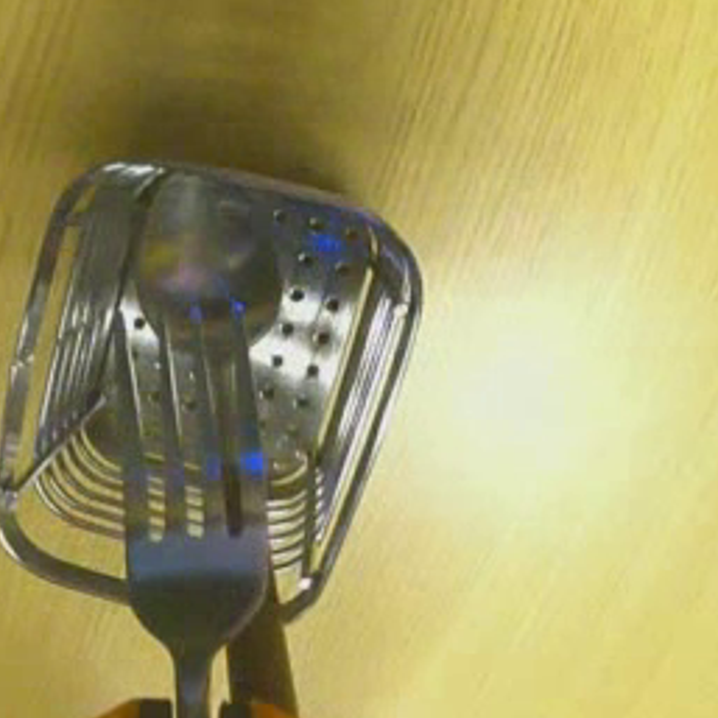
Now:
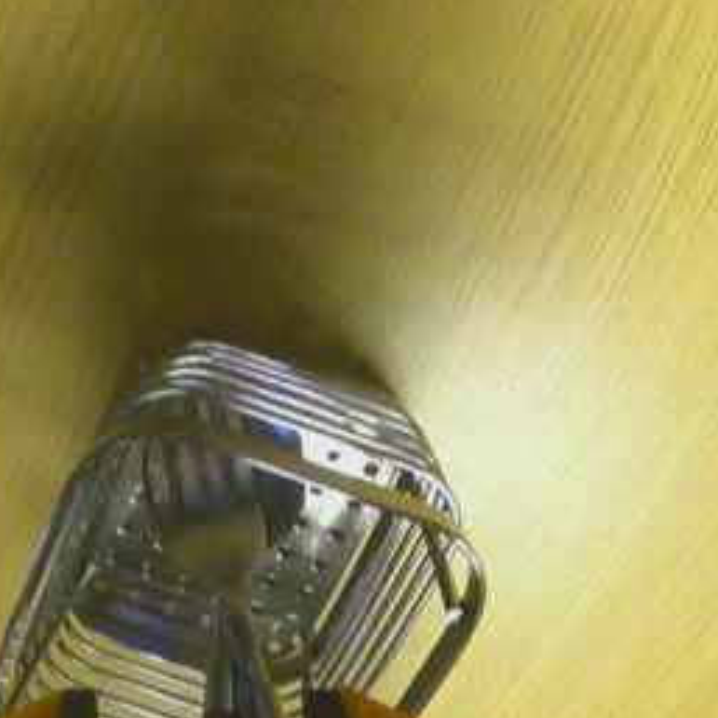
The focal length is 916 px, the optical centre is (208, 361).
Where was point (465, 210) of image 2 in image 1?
[393, 45]
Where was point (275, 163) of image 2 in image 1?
[223, 24]
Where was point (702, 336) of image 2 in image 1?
[632, 137]
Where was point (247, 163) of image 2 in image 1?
[199, 27]
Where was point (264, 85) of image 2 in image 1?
out of view
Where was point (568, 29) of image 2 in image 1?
out of view
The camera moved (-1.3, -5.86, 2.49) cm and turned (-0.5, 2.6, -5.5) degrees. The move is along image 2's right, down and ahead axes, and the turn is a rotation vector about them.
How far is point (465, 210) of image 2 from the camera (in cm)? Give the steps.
In image 1: (393, 45)
Lens distortion: too large to triangulate
Depth ≈ 22.7 cm
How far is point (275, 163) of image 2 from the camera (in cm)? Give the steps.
In image 1: (223, 24)
Lens distortion: too large to triangulate
Depth ≈ 23.2 cm
